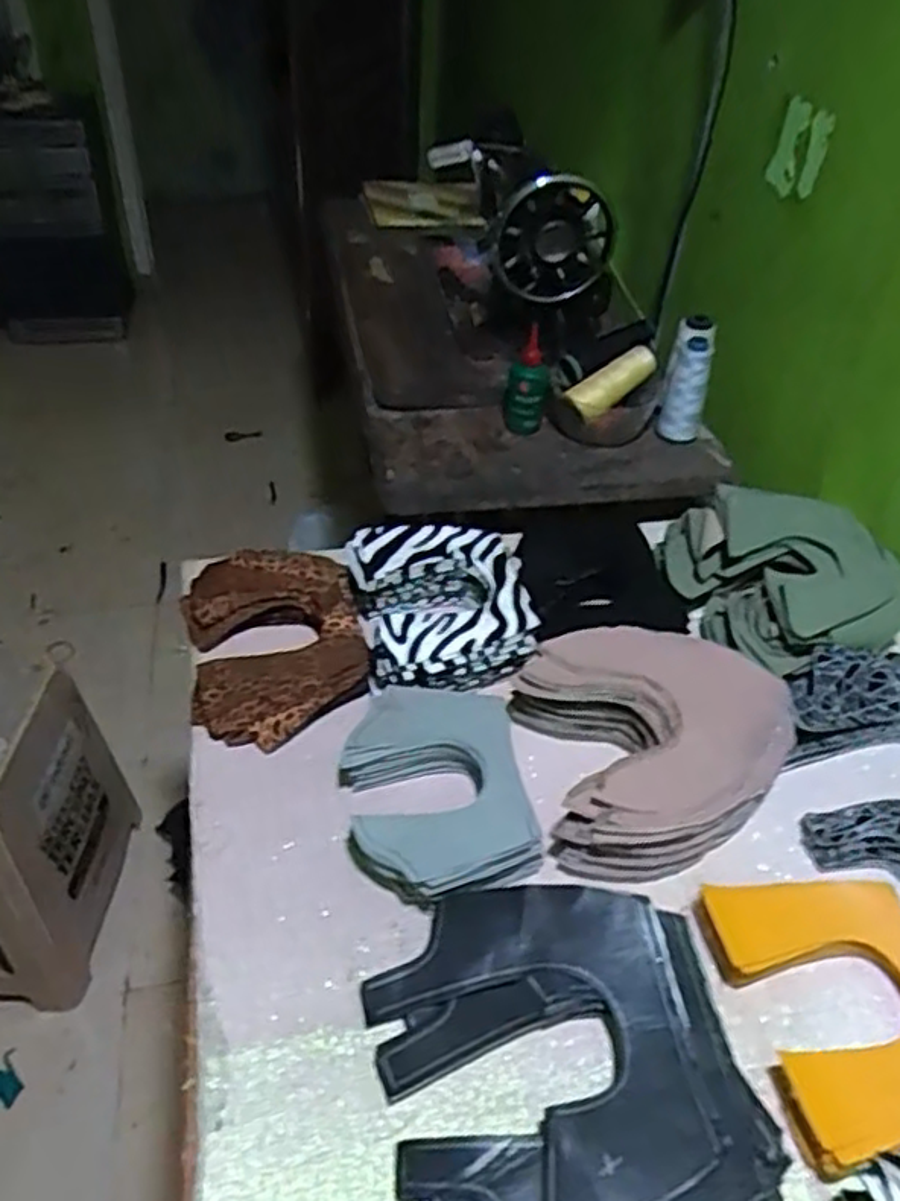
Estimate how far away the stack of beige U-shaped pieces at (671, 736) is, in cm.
65.6
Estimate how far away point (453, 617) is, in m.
0.716
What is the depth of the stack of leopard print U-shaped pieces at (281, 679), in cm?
73.1
